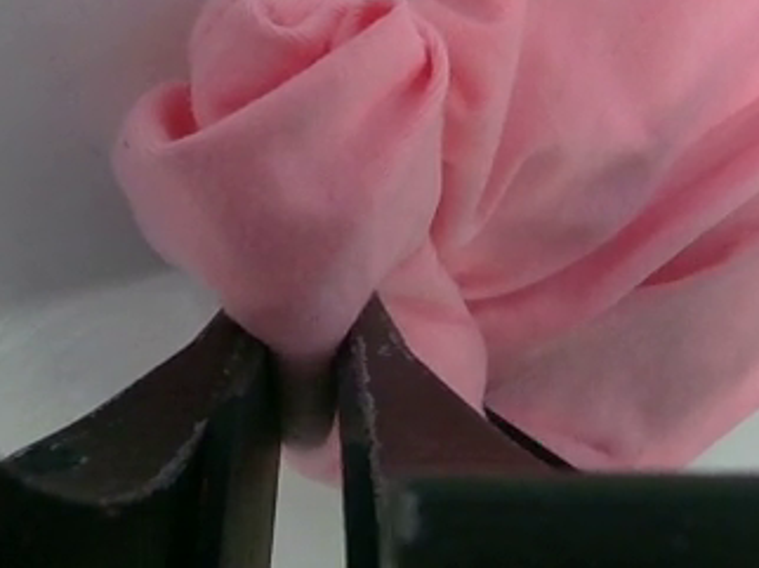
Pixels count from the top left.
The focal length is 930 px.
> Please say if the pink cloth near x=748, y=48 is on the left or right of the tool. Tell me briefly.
Right, as far as I can tell.
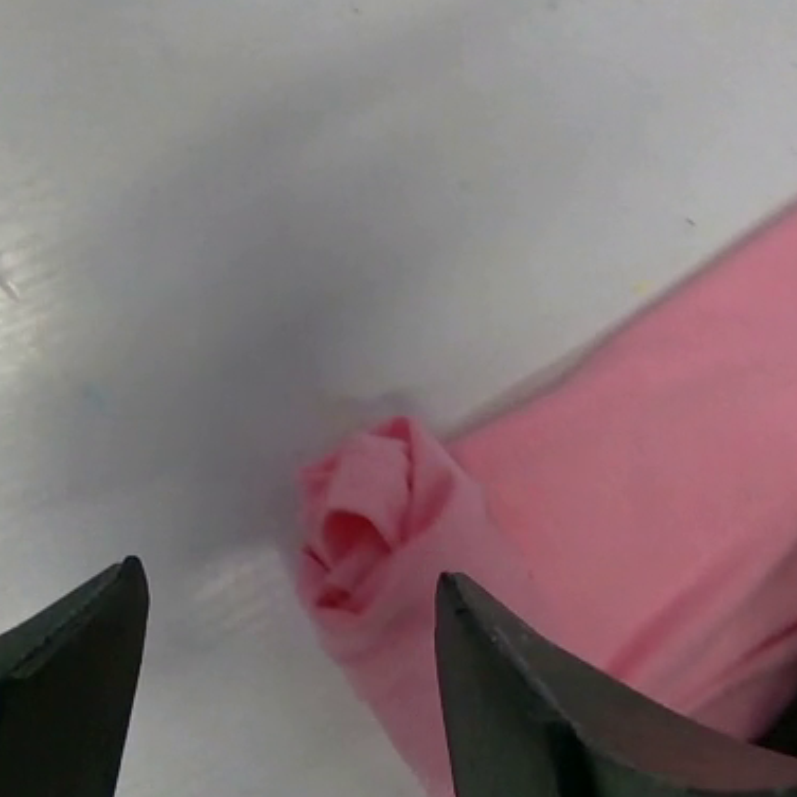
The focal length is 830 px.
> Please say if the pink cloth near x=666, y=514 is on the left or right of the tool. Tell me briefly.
Right, as far as I can tell.
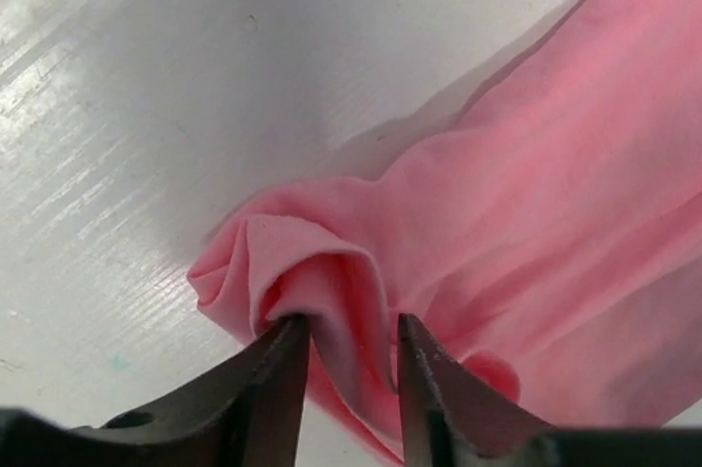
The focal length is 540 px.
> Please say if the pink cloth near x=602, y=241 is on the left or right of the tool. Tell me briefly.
Right, as far as I can tell.
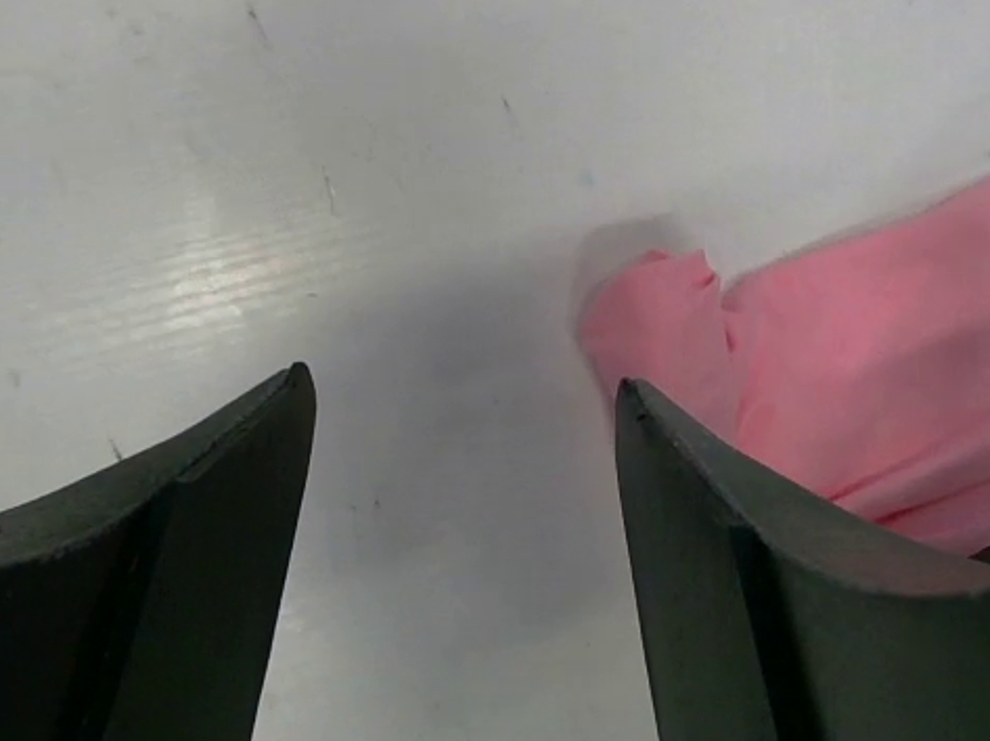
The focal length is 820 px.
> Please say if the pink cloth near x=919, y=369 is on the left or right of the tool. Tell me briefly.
Right, as far as I can tell.
